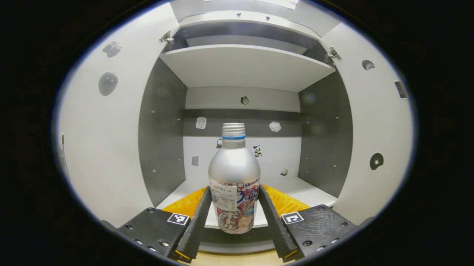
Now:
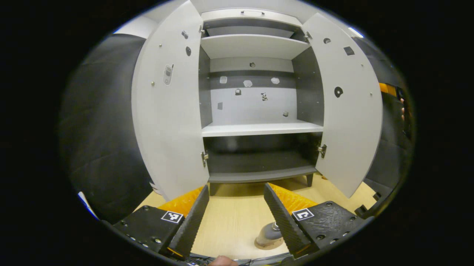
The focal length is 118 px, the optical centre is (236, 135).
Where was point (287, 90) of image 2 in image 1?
[290, 140]
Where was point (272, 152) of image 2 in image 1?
hidden
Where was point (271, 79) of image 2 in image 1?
[270, 125]
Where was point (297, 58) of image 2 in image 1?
[308, 90]
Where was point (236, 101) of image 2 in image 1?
[217, 156]
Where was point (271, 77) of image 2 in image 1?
[269, 121]
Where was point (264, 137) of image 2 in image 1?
hidden
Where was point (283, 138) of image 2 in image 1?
hidden
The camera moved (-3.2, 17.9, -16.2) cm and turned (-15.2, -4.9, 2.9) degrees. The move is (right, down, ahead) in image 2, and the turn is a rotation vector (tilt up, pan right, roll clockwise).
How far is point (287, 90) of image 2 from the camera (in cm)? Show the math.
In image 1: (290, 140)
Lens distortion: too large to triangulate
Depth by eye ≈ 57.8 cm
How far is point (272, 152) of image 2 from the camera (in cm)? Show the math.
In image 1: hidden, so can't triangulate
Depth by eye ≈ 57.9 cm
